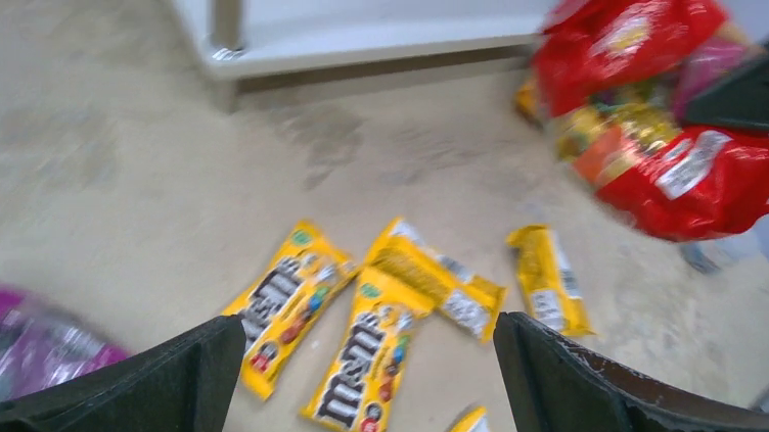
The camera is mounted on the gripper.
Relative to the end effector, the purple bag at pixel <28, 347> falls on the left.
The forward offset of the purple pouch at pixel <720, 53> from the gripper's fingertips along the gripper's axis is 14.5 centimetres.
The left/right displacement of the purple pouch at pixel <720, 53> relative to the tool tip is 17.7 centimetres to the right.
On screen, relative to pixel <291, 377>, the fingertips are higher.
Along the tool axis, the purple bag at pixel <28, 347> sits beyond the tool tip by 2.7 centimetres.
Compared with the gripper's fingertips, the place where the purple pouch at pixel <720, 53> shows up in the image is higher.
